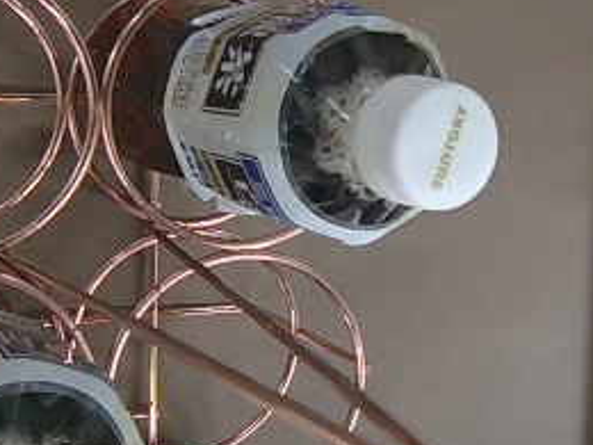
Along the camera's viewing axis, point <436, 386> is 49cm out.
From the camera's viewpoint, the closer of point <80, 439> and point <17, 94> is point <80, 439>.
Of point <370, 83> and point <340, 352>, the one sitting further away is point <340, 352>.
The camera is separated from point <192, 425> by 45cm.
